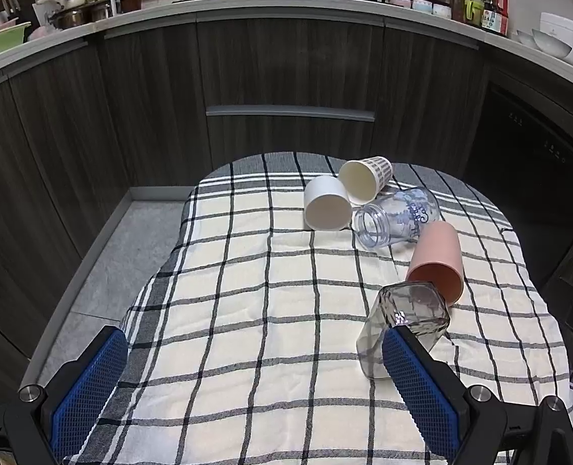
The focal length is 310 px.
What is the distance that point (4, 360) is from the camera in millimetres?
481

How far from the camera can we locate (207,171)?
3.813 feet

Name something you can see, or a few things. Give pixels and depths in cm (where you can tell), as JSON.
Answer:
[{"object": "cloth", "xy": [259, 378], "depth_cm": 28.1}, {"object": "glass", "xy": [402, 317]}]

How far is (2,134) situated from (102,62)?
0.53 metres

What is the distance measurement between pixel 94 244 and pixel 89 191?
195mm

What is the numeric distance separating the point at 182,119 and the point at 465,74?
103.6 centimetres

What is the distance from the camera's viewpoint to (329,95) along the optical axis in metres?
0.96

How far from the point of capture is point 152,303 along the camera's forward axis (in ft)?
1.11

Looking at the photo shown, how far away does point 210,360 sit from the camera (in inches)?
11.44

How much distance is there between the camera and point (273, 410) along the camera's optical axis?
25.5 cm

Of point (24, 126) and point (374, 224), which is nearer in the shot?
point (374, 224)

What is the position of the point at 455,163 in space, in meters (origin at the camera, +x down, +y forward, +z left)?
(-0.273, 1.081, -0.678)

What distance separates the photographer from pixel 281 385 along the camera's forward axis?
27.6 cm

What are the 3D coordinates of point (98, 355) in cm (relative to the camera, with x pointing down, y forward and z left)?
(3.8, 7.6, 5.7)

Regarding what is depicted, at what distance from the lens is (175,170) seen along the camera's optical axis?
3.811 ft

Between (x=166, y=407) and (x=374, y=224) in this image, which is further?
(x=374, y=224)

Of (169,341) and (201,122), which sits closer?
(169,341)

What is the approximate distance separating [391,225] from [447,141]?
34.12 inches
